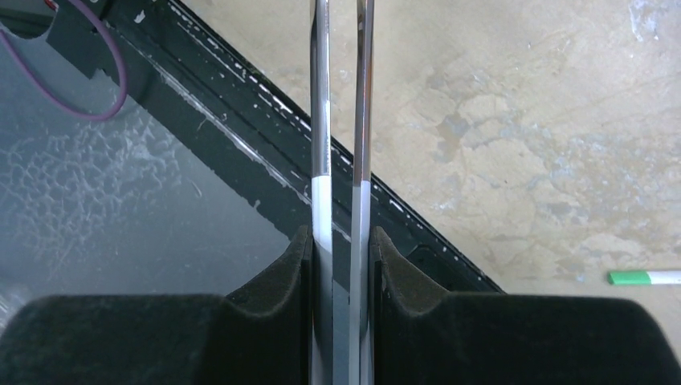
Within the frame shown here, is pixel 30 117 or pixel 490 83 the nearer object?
pixel 490 83

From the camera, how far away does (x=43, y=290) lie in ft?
1.601

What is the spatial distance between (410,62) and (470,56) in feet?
0.175

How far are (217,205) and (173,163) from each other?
0.069 m

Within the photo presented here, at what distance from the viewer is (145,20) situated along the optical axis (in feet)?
1.181

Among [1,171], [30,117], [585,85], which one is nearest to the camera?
[585,85]

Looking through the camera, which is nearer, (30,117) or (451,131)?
(451,131)

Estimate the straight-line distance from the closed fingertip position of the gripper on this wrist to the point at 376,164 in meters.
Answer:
0.210

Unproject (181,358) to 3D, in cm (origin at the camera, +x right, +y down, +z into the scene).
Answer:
(-1.6, 1.6, 3.3)

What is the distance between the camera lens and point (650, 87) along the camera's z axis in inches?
11.28

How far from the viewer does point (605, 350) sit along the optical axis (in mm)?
31

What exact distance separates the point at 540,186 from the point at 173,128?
0.383 m

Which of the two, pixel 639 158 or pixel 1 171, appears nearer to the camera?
pixel 639 158

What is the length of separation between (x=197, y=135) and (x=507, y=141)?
317 millimetres

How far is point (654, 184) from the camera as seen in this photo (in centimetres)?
30.4

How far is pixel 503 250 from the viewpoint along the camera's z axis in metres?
0.347

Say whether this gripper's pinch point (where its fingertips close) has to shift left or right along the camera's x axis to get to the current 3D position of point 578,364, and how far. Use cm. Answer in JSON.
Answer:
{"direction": "right", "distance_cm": 2.2}

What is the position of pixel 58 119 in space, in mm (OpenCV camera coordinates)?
(-347, -93, 410)

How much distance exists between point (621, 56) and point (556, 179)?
0.367 feet

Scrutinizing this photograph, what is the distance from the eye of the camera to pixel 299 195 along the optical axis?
370 mm

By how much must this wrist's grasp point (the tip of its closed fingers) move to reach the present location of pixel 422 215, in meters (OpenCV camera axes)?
(0.079, 0.003, 0.206)

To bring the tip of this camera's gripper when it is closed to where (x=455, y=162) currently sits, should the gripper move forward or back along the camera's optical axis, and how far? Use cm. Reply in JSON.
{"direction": "forward", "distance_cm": 18.6}

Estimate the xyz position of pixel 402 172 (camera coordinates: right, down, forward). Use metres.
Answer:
(0.056, -0.025, 0.348)

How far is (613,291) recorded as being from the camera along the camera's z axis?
334mm

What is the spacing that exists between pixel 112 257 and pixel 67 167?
0.411 feet

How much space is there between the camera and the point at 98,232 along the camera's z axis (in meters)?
0.440

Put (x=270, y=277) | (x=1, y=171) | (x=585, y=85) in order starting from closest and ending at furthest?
(x=270, y=277), (x=585, y=85), (x=1, y=171)
